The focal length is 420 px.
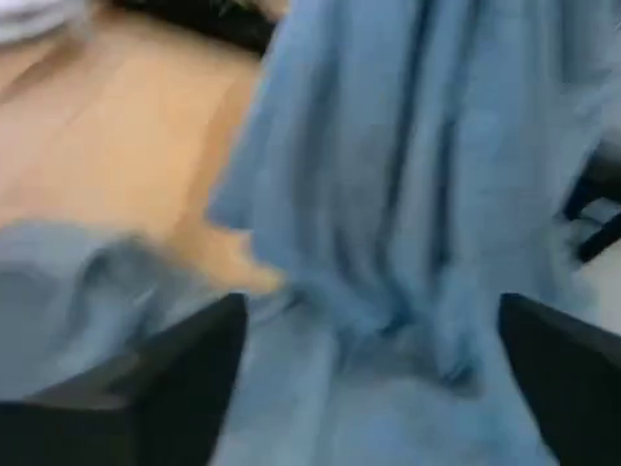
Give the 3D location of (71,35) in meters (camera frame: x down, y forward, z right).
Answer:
(-0.169, 0.371, -0.204)

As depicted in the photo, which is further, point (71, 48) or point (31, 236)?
point (71, 48)

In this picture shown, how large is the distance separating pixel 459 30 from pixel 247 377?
18.5cm

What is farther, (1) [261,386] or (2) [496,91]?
(1) [261,386]

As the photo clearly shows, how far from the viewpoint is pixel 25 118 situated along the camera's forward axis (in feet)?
0.969

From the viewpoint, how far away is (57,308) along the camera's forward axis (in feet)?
0.684

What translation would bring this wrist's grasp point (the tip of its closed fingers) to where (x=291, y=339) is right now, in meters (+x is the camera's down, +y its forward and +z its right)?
(0.039, 0.125, -0.027)

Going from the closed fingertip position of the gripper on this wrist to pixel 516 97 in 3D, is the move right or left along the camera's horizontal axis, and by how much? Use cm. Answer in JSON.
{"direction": "right", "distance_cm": 6.3}

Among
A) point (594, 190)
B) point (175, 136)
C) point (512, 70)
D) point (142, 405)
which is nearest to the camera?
point (142, 405)

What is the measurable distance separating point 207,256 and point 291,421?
11.3cm

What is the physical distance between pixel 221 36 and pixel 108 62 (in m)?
0.121

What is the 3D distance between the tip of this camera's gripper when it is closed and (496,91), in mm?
106

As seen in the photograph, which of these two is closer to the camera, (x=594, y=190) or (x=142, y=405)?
(x=142, y=405)

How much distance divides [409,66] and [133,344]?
0.609 feet

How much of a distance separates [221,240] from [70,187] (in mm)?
98

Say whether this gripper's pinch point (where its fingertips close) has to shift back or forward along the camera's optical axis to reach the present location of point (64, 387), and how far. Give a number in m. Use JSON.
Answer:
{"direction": "back", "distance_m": 0.046}

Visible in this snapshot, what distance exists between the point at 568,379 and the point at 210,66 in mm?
409

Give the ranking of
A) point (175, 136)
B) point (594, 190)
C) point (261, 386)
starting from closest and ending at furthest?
1. point (261, 386)
2. point (175, 136)
3. point (594, 190)

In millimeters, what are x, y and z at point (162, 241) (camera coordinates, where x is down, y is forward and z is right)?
(5, 265, -91)

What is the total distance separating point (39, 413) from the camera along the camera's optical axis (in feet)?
0.149

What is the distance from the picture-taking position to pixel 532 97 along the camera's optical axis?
157mm

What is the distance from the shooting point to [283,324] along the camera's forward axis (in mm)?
239

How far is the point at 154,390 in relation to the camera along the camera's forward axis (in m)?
0.067

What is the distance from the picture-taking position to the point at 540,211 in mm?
175

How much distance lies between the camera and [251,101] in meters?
0.395

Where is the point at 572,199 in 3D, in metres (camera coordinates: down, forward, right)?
(-0.042, 0.507, 0.331)

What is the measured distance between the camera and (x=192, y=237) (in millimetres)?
275
